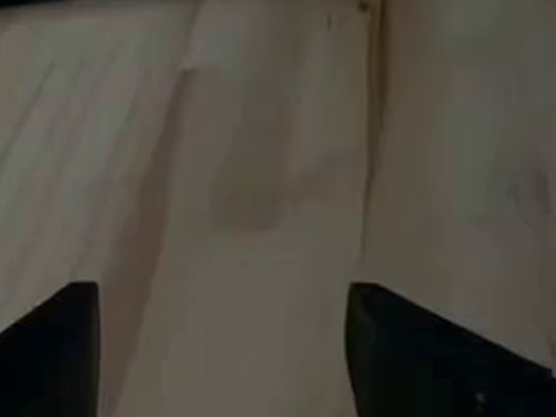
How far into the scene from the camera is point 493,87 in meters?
0.46

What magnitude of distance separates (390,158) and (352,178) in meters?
0.03

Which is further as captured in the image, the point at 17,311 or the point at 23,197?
the point at 23,197

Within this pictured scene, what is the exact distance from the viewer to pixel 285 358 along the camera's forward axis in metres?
0.36

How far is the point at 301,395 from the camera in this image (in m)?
0.35

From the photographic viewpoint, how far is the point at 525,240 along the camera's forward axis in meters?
0.39

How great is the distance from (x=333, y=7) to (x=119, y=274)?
0.26 metres

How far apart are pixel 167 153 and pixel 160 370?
0.16 metres

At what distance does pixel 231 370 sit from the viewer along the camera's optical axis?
1.191ft

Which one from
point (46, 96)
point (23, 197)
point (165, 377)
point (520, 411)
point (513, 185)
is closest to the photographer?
point (520, 411)

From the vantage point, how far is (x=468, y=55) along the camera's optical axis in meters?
0.48

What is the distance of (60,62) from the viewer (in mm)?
572

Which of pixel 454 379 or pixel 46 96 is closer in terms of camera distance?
pixel 454 379

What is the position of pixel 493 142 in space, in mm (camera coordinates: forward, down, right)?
(432, -37, 117)

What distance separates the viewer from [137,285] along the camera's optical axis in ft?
1.34

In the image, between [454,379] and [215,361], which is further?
[215,361]

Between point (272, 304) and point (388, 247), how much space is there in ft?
0.22

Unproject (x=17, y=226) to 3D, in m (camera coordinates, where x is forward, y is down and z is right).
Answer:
(0.456, 0.012, -0.167)

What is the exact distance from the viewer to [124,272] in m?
0.42

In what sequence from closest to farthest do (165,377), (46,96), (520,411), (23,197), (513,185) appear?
(520,411), (165,377), (513,185), (23,197), (46,96)

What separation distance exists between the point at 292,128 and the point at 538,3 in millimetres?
183

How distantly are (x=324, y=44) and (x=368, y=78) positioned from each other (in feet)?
0.17

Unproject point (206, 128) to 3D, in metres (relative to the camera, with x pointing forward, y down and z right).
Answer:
(0.485, -0.053, -0.048)
